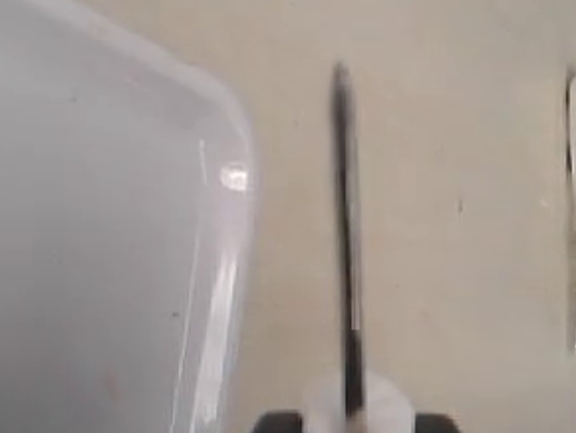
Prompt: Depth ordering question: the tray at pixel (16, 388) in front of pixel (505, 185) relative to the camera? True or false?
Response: true

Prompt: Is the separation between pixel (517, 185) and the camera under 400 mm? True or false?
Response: false

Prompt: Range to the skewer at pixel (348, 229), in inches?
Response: I'd estimate 15.5 in.

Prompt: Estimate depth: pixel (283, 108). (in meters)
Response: It's roughly 0.351 m from the lens.

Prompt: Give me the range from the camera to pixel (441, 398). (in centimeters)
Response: That's 48.0 cm.

